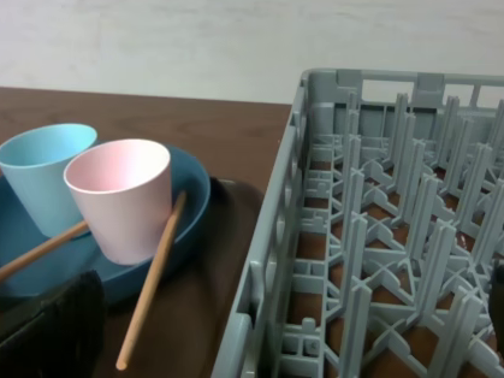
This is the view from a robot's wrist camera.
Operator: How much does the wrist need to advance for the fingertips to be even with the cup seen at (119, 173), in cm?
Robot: 22.0
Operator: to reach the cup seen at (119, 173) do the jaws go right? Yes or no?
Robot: No
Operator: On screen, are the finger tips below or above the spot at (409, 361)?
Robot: Above
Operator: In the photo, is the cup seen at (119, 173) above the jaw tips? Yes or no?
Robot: Yes
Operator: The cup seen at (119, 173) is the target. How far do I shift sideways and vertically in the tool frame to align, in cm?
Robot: left by 14.4; down by 7.6
